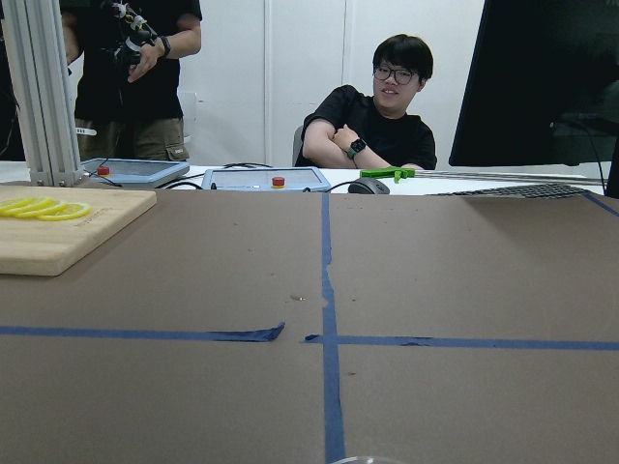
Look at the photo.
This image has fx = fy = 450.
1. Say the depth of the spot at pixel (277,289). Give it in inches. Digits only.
15.1
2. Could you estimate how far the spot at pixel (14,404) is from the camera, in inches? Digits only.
9.7
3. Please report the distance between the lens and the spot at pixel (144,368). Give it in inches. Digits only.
10.9
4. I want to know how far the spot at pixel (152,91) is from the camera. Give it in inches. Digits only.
62.9
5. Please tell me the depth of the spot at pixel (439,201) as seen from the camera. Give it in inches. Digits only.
26.0
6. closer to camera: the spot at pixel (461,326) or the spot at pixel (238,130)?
spot at pixel (461,326)
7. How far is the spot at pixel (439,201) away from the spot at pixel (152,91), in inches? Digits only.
50.6
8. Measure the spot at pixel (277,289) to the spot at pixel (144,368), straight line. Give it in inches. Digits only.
5.2
